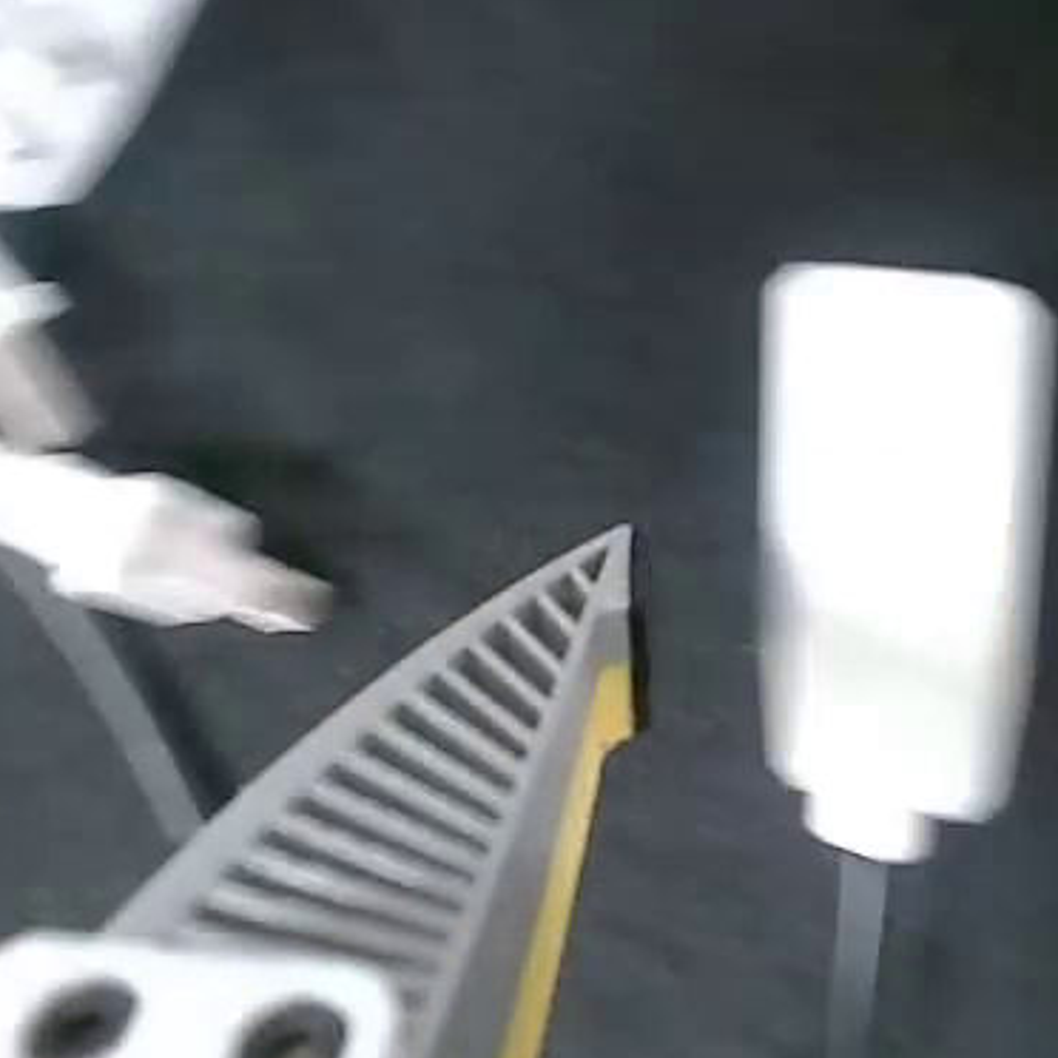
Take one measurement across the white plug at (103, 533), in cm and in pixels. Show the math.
Physical span ≈ 1.5 cm
Opposite edges: (85, 602), (119, 476)
Span in pixels = √((119 − 85)² + (602 − 476)²) = 131 px
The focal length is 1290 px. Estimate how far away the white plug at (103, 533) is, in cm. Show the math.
Depth = focal length × physical span ÷ span in pixels = 1290 × 1.5 ÷ 131 = 14.8 cm
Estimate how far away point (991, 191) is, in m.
0.14
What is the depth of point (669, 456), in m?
0.15
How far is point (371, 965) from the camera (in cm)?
7.9
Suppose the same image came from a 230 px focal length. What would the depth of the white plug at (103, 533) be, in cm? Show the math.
Depth = focal length × physical span ÷ span in pixels = 230 × 1.5 ÷ 131 = 2.6 cm
